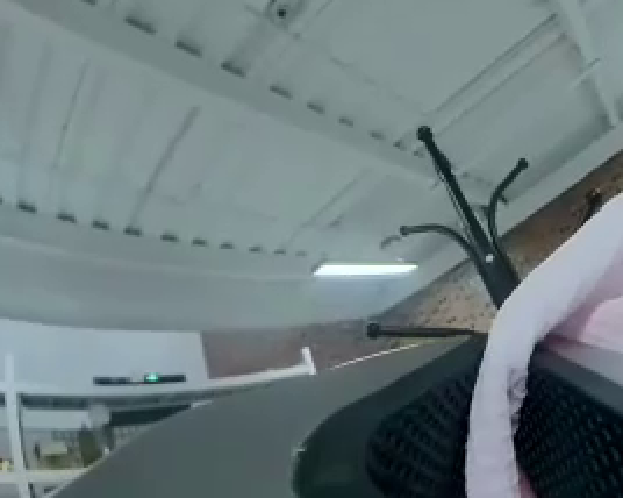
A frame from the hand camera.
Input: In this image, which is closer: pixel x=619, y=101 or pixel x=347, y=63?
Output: pixel x=347, y=63
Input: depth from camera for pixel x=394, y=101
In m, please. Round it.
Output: 1.9 metres
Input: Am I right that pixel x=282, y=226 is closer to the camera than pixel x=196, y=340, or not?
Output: yes
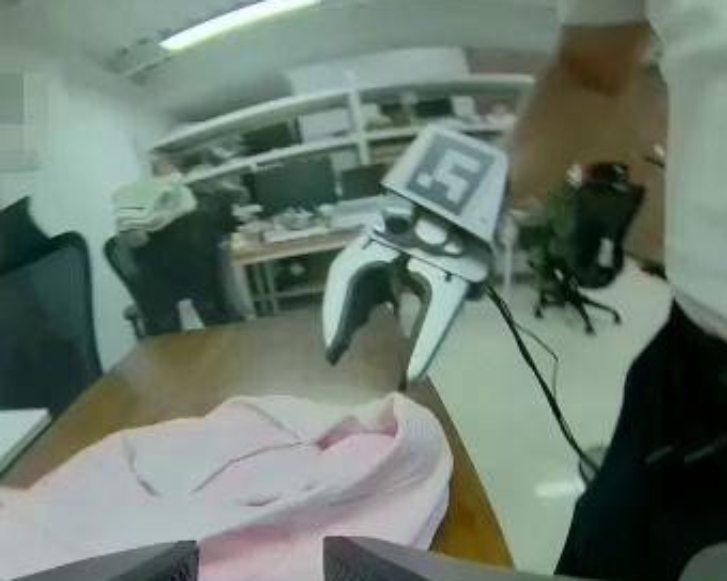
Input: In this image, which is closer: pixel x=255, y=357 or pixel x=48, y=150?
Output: pixel x=255, y=357
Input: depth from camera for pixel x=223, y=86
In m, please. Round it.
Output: 3.2 metres
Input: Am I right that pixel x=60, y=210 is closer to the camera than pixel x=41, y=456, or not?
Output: no
